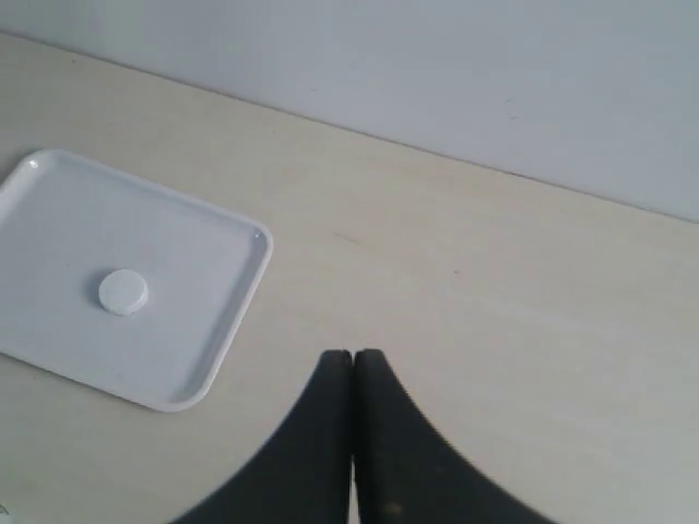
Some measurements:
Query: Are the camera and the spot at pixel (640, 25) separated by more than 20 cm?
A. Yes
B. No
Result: A
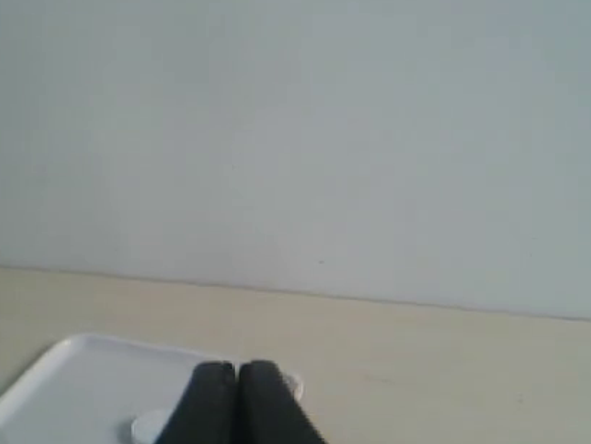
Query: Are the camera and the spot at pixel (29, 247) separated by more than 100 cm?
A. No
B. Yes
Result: A
